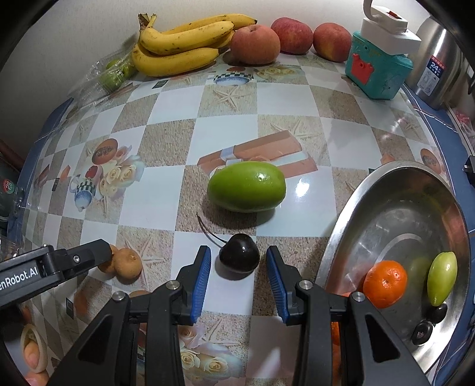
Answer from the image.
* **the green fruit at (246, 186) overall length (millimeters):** 54
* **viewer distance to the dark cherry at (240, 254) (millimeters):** 115
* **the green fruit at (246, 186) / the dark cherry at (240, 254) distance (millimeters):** 43
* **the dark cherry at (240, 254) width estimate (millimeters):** 26
